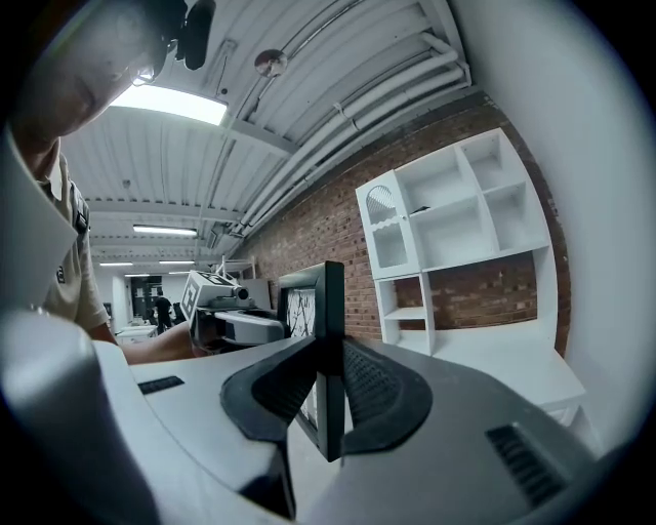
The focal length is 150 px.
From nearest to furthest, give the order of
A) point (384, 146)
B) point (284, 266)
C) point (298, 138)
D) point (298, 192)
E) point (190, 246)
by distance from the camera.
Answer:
1. point (384, 146)
2. point (298, 138)
3. point (298, 192)
4. point (284, 266)
5. point (190, 246)

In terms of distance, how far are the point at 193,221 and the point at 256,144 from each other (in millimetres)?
2606

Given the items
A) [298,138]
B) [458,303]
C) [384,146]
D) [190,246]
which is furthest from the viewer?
[190,246]

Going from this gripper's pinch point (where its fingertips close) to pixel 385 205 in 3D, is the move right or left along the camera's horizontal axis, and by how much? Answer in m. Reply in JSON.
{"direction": "right", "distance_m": 0.362}

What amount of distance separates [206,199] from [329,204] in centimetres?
223.6

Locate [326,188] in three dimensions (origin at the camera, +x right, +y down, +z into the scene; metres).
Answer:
(-0.038, -0.855, 1.716)

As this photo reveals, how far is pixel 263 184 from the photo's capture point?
219.1 cm

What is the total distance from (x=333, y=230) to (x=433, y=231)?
974 mm

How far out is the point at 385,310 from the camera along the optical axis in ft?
3.227

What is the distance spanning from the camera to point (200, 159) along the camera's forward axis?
1379 millimetres

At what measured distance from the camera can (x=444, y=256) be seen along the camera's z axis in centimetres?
88.9

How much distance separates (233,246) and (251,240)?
1085 millimetres

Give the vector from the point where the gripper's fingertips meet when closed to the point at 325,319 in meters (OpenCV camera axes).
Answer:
(0.004, -0.013, -0.004)

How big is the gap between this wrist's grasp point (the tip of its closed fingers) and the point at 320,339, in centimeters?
0.4

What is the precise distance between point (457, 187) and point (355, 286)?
116.4 centimetres

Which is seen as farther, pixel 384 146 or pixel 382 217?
pixel 384 146

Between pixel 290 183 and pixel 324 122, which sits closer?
pixel 324 122

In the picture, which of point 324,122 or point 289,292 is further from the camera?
point 324,122

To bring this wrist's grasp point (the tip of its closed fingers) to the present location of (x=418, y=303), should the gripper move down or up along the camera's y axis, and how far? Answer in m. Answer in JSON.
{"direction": "down", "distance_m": 0.266}

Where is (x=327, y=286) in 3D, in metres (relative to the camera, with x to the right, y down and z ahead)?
(-0.002, 0.018, 0.106)

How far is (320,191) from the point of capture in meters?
1.778

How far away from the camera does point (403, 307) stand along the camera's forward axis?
1145 millimetres

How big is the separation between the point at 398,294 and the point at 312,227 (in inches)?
49.07

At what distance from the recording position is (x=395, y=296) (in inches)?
46.21

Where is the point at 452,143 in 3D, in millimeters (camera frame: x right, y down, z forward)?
(949, -913, 832)

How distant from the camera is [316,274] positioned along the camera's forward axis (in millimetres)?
112

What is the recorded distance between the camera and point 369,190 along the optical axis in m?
0.992
